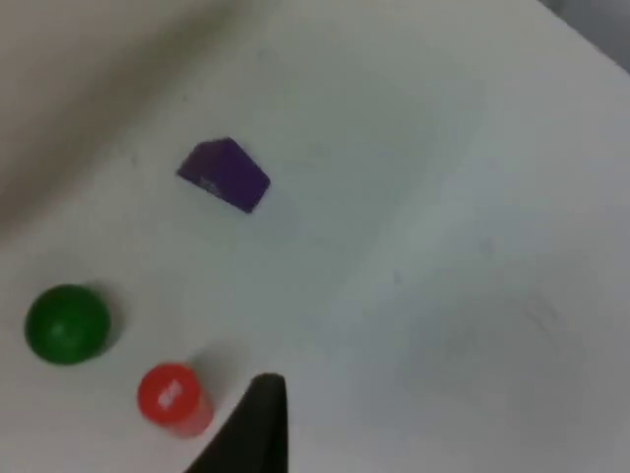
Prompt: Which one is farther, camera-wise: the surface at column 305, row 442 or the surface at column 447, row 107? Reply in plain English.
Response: Ranking the surface at column 305, row 442 and the surface at column 447, row 107 by depth, the farther comes out as the surface at column 447, row 107.

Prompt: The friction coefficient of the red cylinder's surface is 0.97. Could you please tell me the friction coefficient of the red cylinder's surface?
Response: The friction coefficient of the red cylinder's surface is 0.97.

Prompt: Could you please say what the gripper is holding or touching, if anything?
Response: Nothing that can be seen

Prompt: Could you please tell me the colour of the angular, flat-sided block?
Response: Dark purple

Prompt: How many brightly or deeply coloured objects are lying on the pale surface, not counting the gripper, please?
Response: There are three coloured objects on the surface.

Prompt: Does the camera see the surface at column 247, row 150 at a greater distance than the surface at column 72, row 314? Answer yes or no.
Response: Yes.

